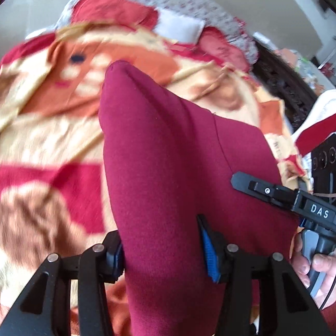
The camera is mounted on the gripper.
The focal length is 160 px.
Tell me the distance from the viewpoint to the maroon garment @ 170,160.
About 10.6 cm.
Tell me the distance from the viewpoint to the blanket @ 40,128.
About 16.3 cm.
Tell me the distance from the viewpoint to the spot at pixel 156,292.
About 6.7 cm.
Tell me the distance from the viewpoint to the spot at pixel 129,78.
About 12.7 cm.
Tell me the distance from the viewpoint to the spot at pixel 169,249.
About 7.8 cm.
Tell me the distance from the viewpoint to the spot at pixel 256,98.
About 42.5 cm.
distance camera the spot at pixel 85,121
About 19.7 cm.
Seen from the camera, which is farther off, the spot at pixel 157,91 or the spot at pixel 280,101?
The spot at pixel 280,101.
